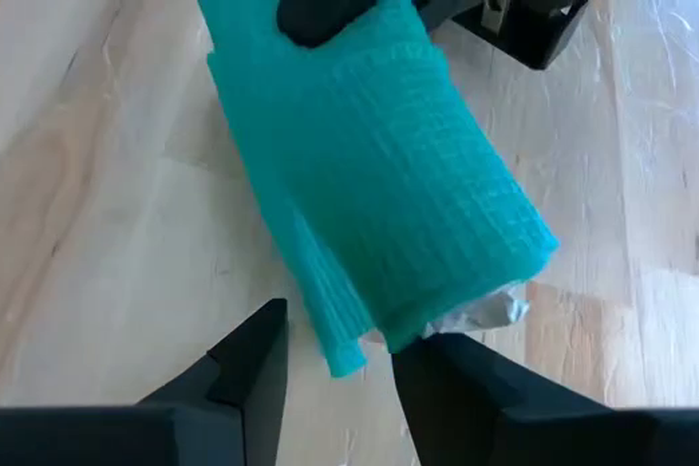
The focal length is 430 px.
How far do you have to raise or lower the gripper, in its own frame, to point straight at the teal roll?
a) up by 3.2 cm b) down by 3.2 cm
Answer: a
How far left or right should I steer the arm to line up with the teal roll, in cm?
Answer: right by 0.8 cm
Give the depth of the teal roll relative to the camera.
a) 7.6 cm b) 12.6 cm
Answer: a
